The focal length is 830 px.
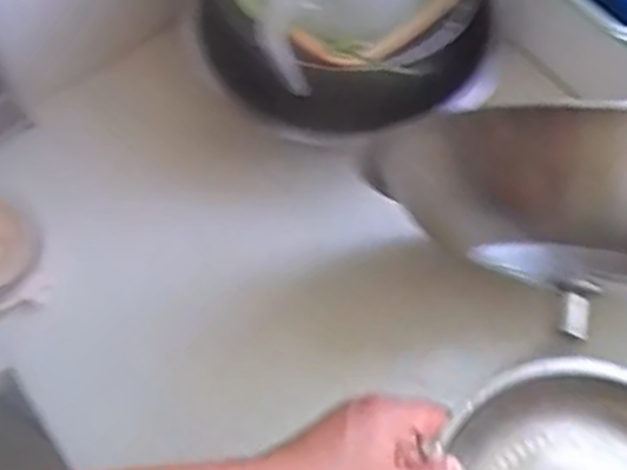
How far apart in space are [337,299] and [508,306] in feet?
0.512

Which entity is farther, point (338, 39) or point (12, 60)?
point (12, 60)

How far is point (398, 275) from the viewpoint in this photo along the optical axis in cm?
77.6

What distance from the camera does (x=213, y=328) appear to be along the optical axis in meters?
0.818

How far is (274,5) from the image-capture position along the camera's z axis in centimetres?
66.1

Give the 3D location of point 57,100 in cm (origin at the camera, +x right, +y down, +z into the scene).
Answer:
(-25.8, -13.6, 81.6)

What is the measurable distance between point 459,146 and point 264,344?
321 mm

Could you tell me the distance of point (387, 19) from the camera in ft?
2.277

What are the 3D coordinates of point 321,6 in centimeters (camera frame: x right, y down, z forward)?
(0.6, -18.4, 65.5)

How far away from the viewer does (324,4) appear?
65.6 cm

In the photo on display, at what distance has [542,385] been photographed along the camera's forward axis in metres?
0.506

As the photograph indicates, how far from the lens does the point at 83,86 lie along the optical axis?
32.26 inches

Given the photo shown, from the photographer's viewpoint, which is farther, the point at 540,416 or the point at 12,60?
the point at 12,60

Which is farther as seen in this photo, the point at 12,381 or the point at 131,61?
the point at 131,61

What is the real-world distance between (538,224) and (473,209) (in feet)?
0.151

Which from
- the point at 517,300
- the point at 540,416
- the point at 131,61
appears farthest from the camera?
the point at 131,61

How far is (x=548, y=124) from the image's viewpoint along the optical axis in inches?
21.54

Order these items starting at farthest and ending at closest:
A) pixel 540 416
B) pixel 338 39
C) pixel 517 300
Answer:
1. pixel 517 300
2. pixel 338 39
3. pixel 540 416

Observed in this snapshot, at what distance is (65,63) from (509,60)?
42.9 centimetres

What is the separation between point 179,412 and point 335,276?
0.199m

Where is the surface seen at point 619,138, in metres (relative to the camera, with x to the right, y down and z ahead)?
(0.198, -0.064, 0.543)

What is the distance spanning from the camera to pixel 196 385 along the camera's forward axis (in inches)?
31.79

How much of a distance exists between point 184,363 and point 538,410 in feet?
1.330
